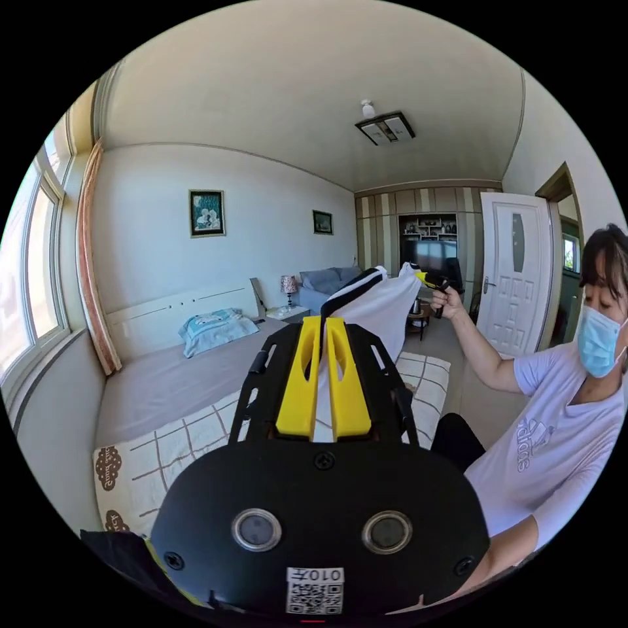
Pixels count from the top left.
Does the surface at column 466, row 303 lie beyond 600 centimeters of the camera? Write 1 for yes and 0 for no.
0
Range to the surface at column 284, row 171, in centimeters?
252.7 centimeters
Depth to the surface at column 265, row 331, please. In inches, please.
78.6 inches
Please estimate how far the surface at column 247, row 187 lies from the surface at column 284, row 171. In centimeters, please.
86.9 centimeters
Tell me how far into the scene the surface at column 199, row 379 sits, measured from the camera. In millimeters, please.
1168 millimeters
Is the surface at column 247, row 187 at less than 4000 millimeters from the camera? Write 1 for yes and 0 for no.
1
